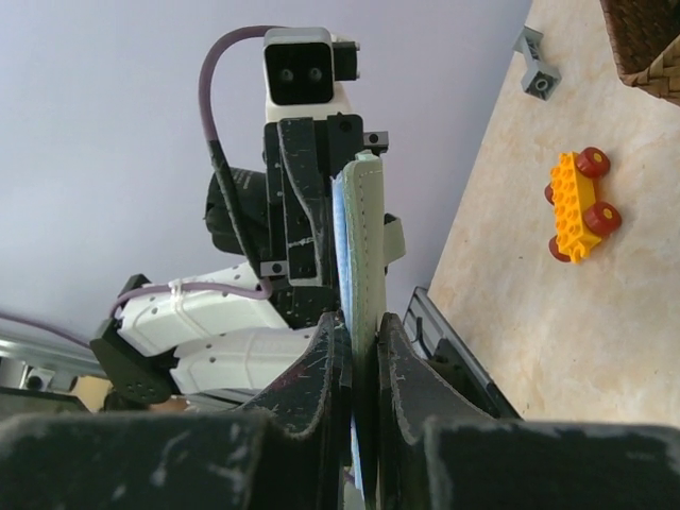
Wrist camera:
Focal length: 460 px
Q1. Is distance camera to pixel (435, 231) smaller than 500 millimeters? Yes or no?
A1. no

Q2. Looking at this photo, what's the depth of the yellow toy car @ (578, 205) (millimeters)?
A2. 373

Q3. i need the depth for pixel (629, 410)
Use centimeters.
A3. 30

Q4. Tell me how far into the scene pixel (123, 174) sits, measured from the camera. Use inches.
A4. 30

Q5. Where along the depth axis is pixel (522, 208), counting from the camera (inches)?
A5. 21

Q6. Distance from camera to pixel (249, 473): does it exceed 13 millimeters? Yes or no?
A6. yes

